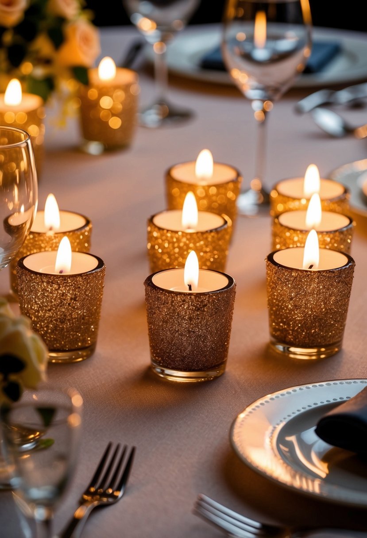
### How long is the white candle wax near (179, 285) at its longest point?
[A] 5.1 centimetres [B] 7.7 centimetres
[A]

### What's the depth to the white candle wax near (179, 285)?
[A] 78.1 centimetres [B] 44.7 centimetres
[A]

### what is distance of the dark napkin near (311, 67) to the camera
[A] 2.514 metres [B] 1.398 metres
[B]

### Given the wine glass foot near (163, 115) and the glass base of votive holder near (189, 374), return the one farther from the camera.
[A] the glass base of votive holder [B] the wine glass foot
[B]

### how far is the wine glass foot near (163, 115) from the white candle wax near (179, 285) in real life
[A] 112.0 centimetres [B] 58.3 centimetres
[B]

